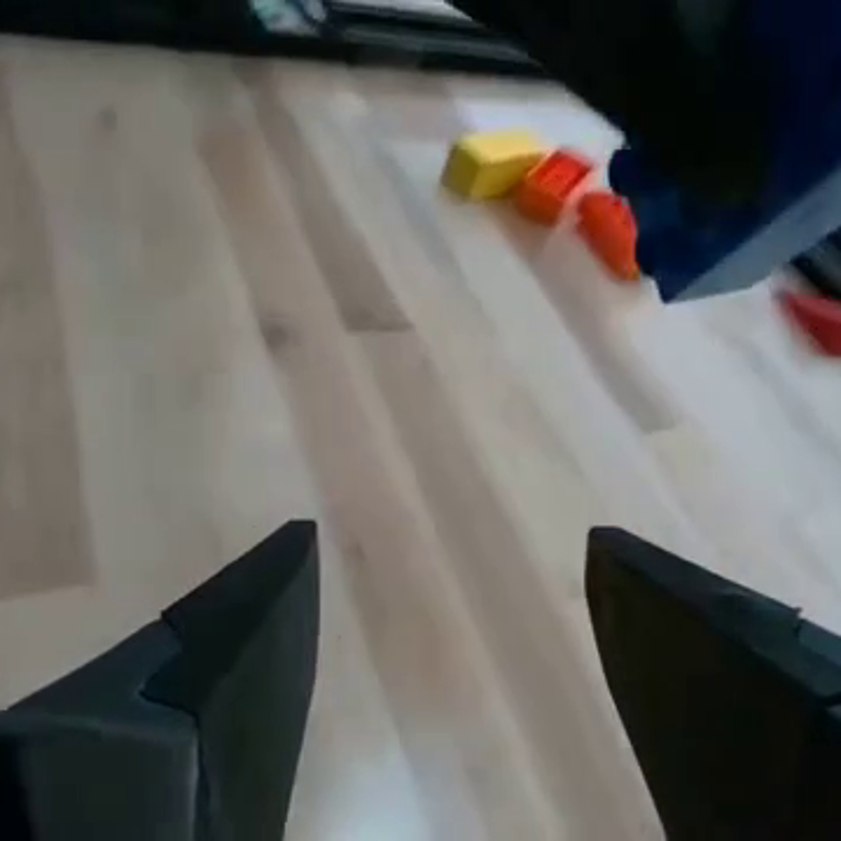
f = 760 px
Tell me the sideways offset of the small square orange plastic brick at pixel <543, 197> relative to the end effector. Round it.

Right by 9 cm

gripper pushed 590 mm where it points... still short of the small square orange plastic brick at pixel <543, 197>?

No

